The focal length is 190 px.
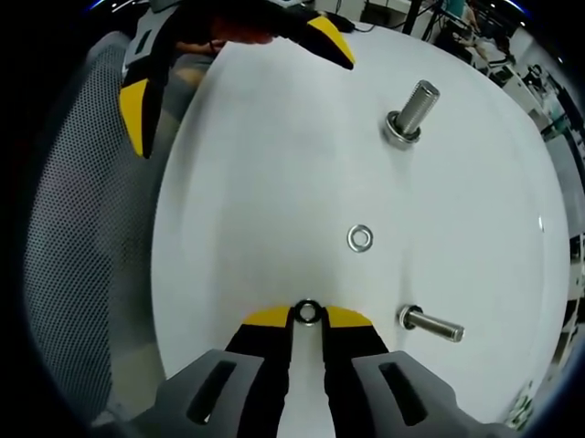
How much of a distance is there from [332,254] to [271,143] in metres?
0.099

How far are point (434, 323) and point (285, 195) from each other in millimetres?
132

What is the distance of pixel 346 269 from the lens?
126 millimetres

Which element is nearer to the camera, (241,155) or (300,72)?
(241,155)

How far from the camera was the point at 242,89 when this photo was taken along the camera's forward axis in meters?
0.166

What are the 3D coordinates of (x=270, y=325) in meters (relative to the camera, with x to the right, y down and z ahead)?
(-0.014, 0.048, 0.082)

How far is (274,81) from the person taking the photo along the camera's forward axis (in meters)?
0.168

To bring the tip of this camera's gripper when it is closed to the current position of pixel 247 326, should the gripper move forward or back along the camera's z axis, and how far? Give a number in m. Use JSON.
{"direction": "back", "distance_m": 0.044}

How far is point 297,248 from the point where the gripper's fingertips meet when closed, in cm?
4.5

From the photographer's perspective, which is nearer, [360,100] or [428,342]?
[428,342]

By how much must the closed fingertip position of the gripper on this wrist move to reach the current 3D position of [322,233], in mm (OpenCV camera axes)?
(12, -55, 6)

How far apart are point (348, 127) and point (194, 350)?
0.228 m

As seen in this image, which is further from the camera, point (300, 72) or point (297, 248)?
point (300, 72)

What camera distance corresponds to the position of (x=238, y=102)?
16.1cm

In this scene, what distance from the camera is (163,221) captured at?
135 mm

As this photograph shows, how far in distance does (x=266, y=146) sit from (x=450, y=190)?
17.1cm

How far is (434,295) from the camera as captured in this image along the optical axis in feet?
0.390

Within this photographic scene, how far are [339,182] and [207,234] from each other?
0.346ft

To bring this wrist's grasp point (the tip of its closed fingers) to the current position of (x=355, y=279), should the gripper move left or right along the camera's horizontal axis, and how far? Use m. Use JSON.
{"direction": "right", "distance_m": 0.034}

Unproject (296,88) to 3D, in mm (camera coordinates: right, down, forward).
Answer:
(-2, -140, 165)

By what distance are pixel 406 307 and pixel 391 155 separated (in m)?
0.123

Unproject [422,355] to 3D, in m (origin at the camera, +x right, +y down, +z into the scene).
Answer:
(0.102, 0.109, 0.107)

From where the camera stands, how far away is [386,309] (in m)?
0.118

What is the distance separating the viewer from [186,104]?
17.3cm

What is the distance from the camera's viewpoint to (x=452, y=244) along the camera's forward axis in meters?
0.128
